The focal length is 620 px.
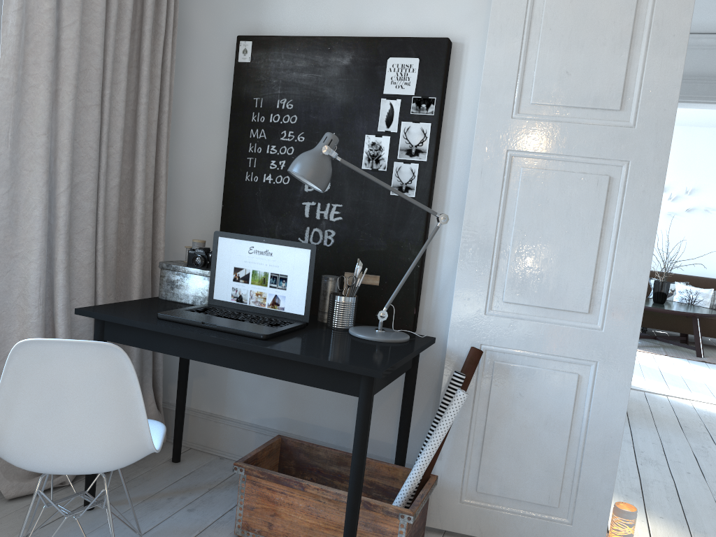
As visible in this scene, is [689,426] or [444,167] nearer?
[444,167]

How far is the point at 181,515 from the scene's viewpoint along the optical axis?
2343mm

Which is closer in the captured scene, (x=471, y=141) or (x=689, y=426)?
(x=471, y=141)

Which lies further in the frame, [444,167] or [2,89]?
[444,167]

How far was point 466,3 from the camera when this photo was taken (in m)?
2.41

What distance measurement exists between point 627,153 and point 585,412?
3.07 feet

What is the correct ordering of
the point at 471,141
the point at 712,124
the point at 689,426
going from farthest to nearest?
1. the point at 712,124
2. the point at 689,426
3. the point at 471,141

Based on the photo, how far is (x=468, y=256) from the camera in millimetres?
2298

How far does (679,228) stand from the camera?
8442 mm

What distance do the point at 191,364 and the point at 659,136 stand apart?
2.21m

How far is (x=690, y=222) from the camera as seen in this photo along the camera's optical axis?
8392 mm

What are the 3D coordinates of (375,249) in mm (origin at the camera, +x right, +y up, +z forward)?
(73, 123, 2545)

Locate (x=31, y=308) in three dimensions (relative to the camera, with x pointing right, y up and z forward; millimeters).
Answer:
(-1183, -102, 2249)

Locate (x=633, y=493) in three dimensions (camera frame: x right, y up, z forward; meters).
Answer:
(1.34, -1.04, 3.01)

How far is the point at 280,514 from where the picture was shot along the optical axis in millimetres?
2157

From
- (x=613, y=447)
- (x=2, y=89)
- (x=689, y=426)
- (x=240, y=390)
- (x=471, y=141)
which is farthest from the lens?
(x=689, y=426)

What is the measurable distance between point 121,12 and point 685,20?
210 cm

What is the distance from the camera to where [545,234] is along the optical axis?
2.24m

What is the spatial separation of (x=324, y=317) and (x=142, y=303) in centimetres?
72

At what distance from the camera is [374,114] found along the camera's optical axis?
2511 millimetres

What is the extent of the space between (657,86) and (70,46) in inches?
81.2

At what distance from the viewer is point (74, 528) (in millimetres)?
2176

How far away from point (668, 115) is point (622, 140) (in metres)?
0.17
